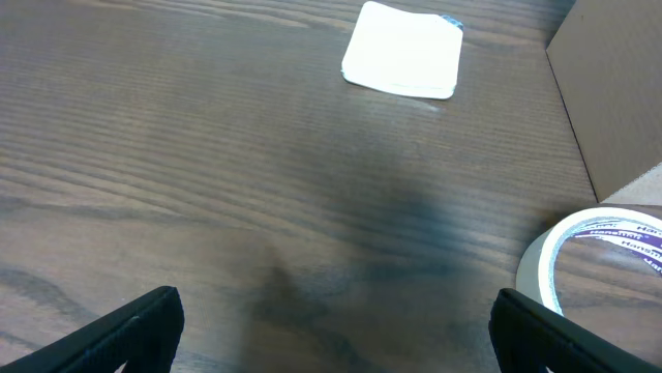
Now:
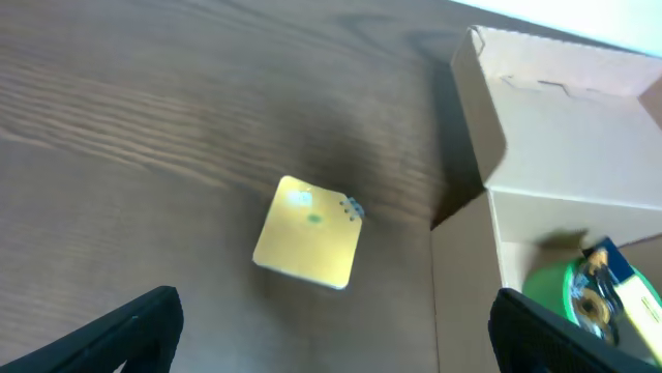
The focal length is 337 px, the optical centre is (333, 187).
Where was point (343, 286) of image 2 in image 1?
[449, 96]
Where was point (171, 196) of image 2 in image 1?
[250, 36]
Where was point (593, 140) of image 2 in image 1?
out of view
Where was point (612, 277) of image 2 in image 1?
out of view
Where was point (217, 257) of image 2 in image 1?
[302, 82]
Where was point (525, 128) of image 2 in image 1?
out of view
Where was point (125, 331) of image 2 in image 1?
on the gripper
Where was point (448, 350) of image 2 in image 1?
[604, 139]
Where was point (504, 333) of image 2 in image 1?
on the gripper
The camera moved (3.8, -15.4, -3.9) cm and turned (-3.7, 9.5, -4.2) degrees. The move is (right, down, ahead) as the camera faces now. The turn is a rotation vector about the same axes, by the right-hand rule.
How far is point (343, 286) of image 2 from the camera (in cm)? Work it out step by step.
Same point in image 1: (449, 96)
Lens distortion: small
With the camera's turn undone = (449, 96) rotated by (3.7, -9.5, 4.2) degrees = (398, 83)
Shift in y = 83 − 286 = -203 px
Pixels from centre = 83 − 187 = -104 px
Depth = (focal length × move down − pixels from centre × move ahead) ÷ shift = (337 × (-15.4) − (-104) × (-3.9)) ÷ (-203) = (-5189.8 − 405.6) ÷ (-203) = -5595.4 ÷ (-203) = 27.6 cm
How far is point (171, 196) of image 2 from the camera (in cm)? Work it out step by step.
Same point in image 1: (250, 36)
Lens distortion: small
With the camera's turn undone = (250, 36) rotated by (3.7, -9.5, 4.2) degrees = (197, -9)
Shift in y = -9 − 196 = -205 px
Pixels from centre = -9 − 187 = -196 px
Depth = (focal length × move down − pixels from centre × move ahead) ÷ shift = (337 × (-15.4) − (-196) × (-3.9)) ÷ (-205) = (-5189.8 − 764.4) ÷ (-205) = -5954.2 ÷ (-205) = 29.0 cm
